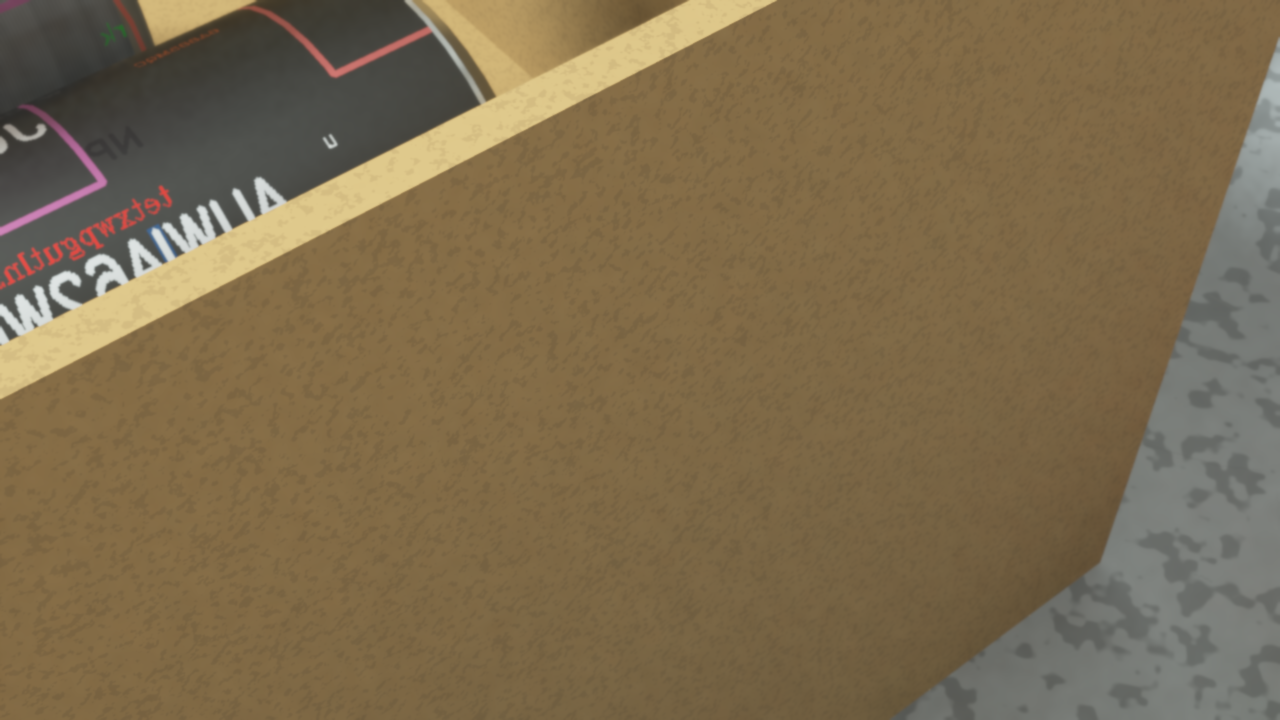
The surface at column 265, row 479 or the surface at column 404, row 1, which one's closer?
The surface at column 265, row 479
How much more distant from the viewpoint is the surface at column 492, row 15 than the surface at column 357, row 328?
256 millimeters
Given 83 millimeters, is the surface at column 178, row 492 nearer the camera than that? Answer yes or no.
No
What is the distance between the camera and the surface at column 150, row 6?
429 millimeters
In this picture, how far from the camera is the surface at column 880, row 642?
288 millimeters
